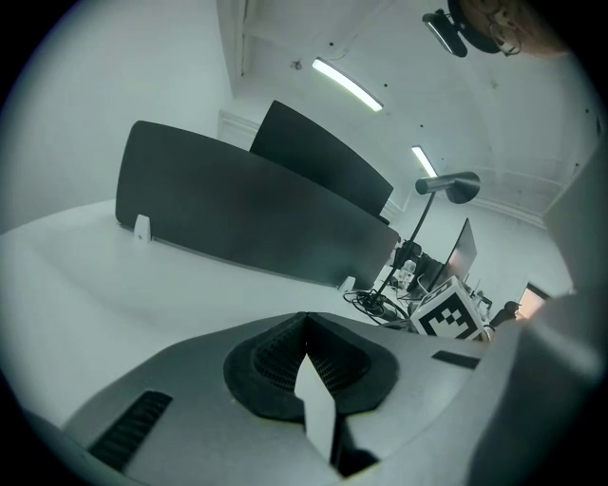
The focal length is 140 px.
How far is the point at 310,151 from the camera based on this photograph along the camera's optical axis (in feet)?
1.39

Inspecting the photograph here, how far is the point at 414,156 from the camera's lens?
9.304 feet

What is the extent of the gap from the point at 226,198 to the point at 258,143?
9.23 inches

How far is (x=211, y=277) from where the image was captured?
0.25 m

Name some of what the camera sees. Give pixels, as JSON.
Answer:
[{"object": "thin white scrap", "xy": [314, 403]}]

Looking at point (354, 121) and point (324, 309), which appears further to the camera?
point (354, 121)

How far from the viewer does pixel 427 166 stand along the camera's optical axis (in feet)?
7.35

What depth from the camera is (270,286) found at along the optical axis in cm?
32.1

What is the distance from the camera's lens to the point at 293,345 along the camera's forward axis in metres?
0.08

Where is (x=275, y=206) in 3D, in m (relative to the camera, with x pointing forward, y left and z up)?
(0.301, 0.066, 0.076)

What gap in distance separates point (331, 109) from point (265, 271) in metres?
3.86

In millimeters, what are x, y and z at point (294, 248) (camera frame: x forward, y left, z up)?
(351, 28, -16)

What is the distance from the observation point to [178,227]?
25.0 cm

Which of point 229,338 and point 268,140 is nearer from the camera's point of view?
point 229,338

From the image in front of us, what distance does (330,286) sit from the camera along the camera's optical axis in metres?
0.45

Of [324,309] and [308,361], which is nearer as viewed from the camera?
[308,361]

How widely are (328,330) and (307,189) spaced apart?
0.29 meters

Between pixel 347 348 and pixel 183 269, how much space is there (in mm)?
311
